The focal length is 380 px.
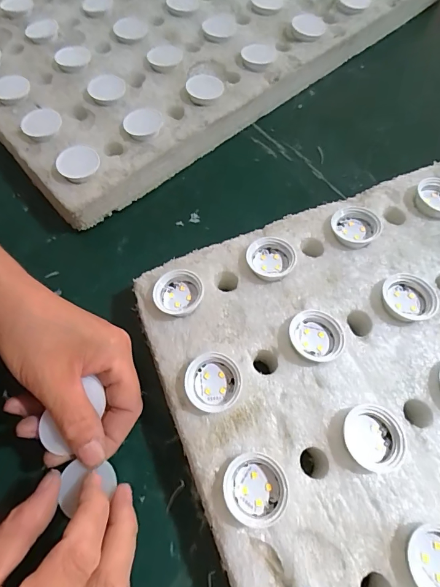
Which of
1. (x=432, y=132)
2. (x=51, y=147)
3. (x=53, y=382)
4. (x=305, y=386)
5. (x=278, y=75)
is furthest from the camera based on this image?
(x=432, y=132)

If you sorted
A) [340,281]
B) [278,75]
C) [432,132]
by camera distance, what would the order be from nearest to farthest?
1. [340,281]
2. [278,75]
3. [432,132]

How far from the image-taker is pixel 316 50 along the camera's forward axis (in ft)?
1.252

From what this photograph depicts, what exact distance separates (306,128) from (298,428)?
0.297 meters

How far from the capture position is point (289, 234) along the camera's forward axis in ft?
0.951

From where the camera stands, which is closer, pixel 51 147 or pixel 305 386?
pixel 305 386

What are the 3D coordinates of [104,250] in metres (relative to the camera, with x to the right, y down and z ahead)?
(-0.100, -0.037, 0.319)

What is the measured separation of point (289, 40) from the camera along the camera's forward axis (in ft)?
1.261

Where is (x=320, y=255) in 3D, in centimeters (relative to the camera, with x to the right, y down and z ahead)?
(7.3, -2.9, 28.3)

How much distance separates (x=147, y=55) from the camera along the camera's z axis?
0.361 metres

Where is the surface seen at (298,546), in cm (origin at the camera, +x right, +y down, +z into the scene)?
(4.0, 13.1, 21.7)

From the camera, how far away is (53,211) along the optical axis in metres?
0.329

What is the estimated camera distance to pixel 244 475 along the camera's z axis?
229 mm

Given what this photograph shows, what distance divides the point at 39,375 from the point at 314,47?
400 mm

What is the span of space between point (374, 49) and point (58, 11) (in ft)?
1.253

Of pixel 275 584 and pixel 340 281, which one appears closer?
pixel 275 584

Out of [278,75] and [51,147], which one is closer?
[51,147]

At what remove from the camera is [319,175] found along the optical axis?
36.0 cm

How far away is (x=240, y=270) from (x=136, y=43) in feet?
0.901

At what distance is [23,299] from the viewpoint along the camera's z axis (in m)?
0.219

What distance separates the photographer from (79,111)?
0.337m

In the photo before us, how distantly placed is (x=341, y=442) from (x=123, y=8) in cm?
47.9

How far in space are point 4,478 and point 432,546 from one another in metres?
0.253
